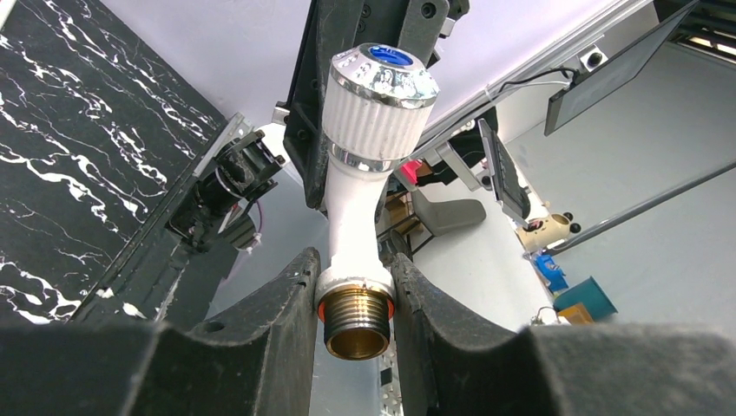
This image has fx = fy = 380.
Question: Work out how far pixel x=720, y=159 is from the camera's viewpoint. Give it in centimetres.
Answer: 259.6 centimetres

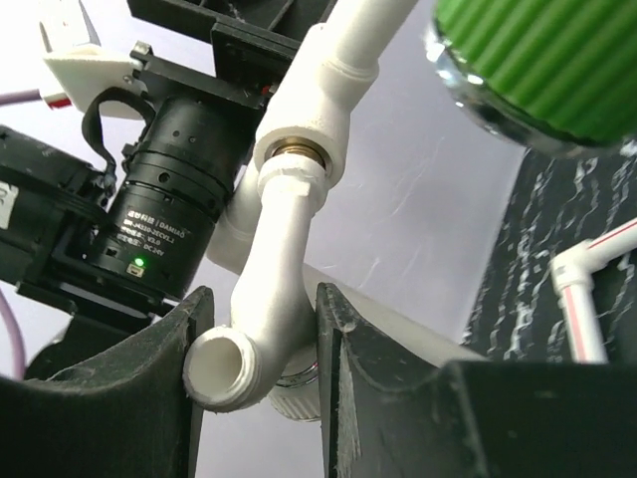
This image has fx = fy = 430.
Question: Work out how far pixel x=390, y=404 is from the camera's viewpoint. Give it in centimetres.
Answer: 4.6 centimetres

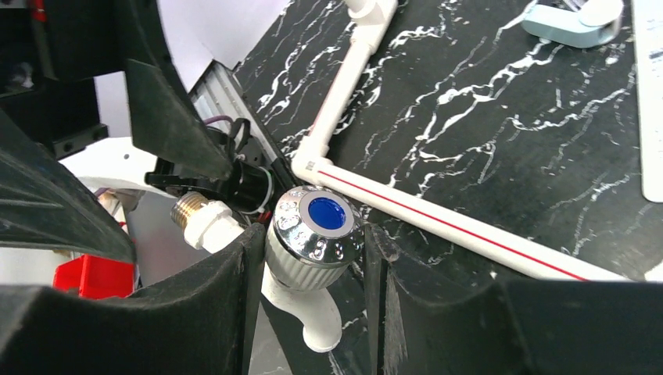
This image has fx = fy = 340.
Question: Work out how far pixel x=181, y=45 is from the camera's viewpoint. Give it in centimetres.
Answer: 58.7 centimetres

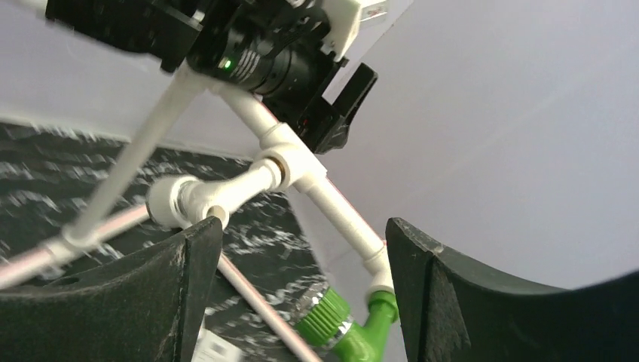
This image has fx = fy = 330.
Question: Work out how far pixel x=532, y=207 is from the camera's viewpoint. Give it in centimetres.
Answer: 62.6 centimetres

